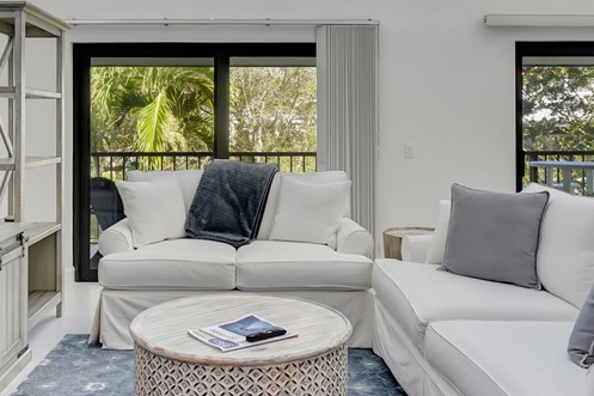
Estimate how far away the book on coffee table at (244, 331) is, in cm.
223.0
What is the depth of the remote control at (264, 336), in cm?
222.4
